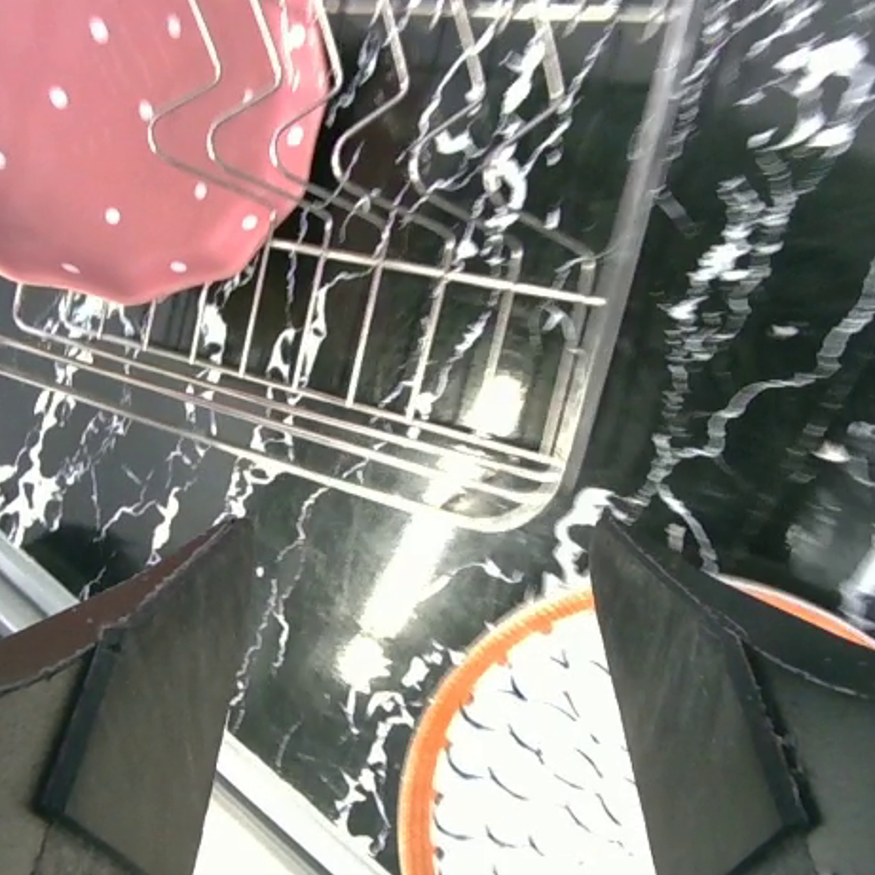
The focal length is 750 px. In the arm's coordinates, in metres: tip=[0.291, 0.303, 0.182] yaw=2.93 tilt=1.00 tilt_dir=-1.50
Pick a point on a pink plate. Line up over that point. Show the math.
Pink plate: at (6, 95)
Where the gripper would land: (592, 514)
Gap right in the picture: about -0.166 m
Gap up in the picture: about 0.145 m
Picture right, in the arm's axes = (cos(yaw), sin(yaw)) = (cos(2.93), sin(2.93)) = (-0.978, 0.210)
Picture up, in the arm's axes = (-sin(yaw), cos(yaw)) = (-0.210, -0.978)
Move = gap right * picture right + gap up * picture up = -0.166 * (-0.978, 0.210) + 0.145 * (-0.210, -0.978) = (0.132, -0.177) m
New position = tip + move = (0.291, 0.303) + (0.132, -0.177) = (0.423, 0.126) m
Distance to move = sqrt(0.132^2 + (-0.177)^2) = 0.221 m
Lined up before moving (within 0.02 m)? 0.221 >= 0.02, so no
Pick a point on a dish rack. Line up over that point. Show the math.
Dish rack: at (293, 365)
Where the gripper would land: (592, 514)
Gap right in the picture: about -0.142 m
Gap up in the picture: about 0.072 m
Picture right, in the arm's axes = (cos(yaw), sin(yaw)) = (cos(2.93), sin(2.93)) = (-0.978, 0.210)
Picture up, in the arm's axes = (-sin(yaw), cos(yaw)) = (-0.210, -0.978)
Move = gap right * picture right + gap up * picture up = -0.142 * (-0.978, 0.210) + 0.072 * (-0.210, -0.978) = (0.124, -0.100) m
New position = tip + move = (0.291, 0.303) + (0.124, -0.100) = (0.415, 0.203) m
Distance to move = sqrt(0.124^2 + (-0.100)^2) = 0.159 m
Lined up before moving (within 0.02 m)? 0.159 >= 0.02, so no
